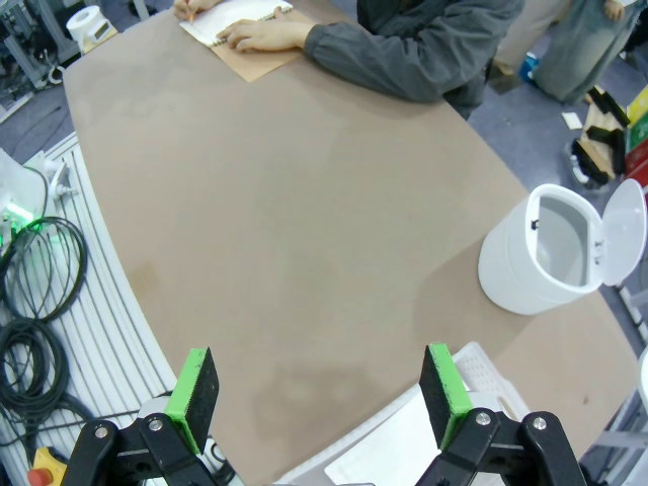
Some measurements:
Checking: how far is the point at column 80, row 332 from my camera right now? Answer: 58.3 centimetres
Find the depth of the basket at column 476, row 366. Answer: 38.4 centimetres
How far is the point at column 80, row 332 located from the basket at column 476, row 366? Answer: 67.0 centimetres
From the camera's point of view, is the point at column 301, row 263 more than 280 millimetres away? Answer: Yes
